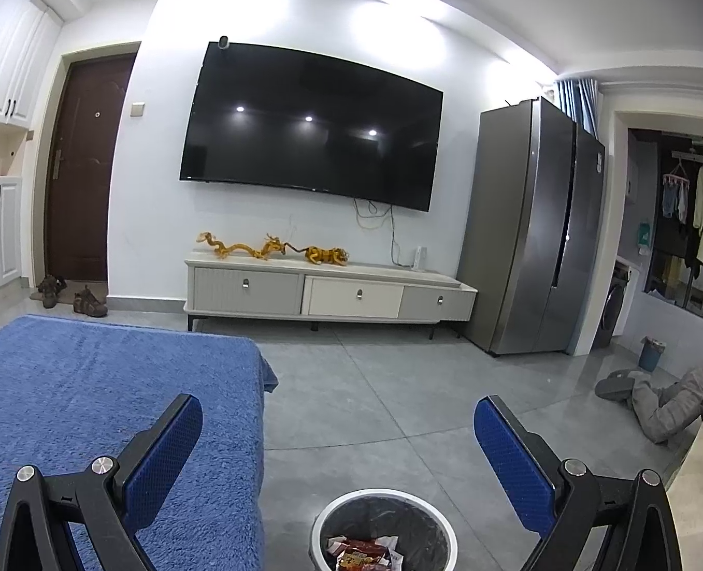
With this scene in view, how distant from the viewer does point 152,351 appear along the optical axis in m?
0.474

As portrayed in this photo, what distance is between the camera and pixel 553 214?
5.601 ft

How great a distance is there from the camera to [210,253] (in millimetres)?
1619

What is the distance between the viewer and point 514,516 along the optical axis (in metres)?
0.671

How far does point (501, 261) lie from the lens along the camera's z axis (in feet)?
6.182

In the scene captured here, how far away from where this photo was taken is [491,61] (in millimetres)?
1958

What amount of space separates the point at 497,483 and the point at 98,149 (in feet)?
10.404

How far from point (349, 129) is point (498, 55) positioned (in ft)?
5.368

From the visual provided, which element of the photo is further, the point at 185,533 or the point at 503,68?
the point at 503,68

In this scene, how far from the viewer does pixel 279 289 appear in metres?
1.641

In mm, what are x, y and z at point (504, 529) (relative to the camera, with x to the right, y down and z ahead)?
(444, 675, 626)

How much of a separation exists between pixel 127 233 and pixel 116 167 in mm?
419

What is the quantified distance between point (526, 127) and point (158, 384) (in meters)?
2.196

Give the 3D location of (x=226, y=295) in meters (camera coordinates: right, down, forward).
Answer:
(-0.639, 0.045, 1.552)

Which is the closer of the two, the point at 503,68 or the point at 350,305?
the point at 350,305

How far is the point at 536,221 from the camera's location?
1.678 metres

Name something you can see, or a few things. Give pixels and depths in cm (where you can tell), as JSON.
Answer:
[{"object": "grey fridge", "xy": [534, 228], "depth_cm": 168.5}, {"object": "wall TV", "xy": [312, 124], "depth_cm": 165.6}, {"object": "blue cloth", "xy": [73, 419], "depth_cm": 26.1}, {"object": "low TV cabinet", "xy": [332, 295], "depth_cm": 174.6}, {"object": "small blue bin", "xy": [651, 352]}]

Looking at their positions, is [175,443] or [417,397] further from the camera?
[417,397]
